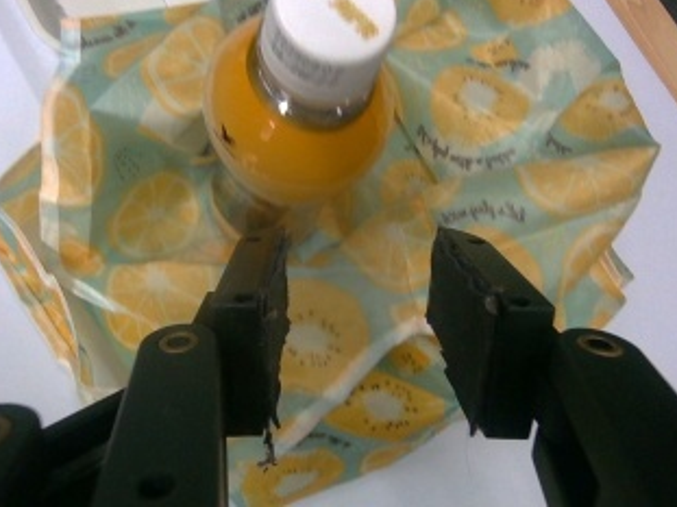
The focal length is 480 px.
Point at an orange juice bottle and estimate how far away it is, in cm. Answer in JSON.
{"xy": [305, 116], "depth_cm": 12.6}
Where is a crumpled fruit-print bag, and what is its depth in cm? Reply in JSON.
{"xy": [506, 149], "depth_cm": 21.6}
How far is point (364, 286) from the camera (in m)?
0.19
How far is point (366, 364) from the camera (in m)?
0.19
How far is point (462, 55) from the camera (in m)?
0.24
